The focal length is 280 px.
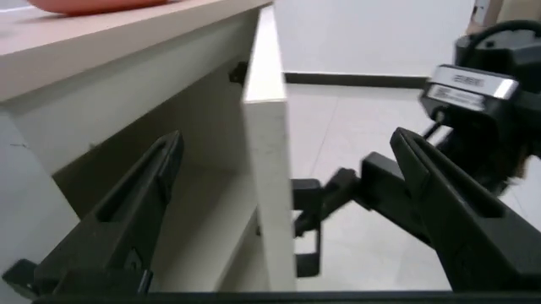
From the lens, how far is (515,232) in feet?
0.247

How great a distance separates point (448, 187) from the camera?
0.092 meters

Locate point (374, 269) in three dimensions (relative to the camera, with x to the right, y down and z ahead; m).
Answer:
(0.328, 0.350, 0.842)

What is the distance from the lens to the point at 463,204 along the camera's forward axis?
0.085 meters

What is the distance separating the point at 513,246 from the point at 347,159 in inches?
50.78

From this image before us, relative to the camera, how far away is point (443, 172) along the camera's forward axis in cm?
10.0

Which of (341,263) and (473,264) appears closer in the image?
(473,264)

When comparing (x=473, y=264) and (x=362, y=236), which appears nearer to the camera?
(x=473, y=264)

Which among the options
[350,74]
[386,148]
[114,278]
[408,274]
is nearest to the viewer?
[114,278]

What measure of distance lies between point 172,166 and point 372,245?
932 mm

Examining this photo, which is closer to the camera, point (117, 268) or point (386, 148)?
point (117, 268)

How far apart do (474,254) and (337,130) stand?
4.904ft

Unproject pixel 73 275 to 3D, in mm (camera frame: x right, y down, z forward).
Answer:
(-46, 29, 66)

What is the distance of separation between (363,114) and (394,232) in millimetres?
883

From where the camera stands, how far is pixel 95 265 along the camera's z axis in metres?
0.069

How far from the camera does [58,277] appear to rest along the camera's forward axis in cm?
6.6

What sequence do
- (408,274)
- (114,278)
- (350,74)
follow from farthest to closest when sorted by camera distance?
(350,74), (408,274), (114,278)

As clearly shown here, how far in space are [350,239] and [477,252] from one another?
0.921 metres

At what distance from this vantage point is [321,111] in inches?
66.95

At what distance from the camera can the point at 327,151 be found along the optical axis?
4.552ft

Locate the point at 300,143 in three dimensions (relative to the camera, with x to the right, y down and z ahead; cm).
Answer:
(17.0, -5.8, 144.3)

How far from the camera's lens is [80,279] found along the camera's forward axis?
65 millimetres

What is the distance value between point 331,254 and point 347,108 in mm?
1073
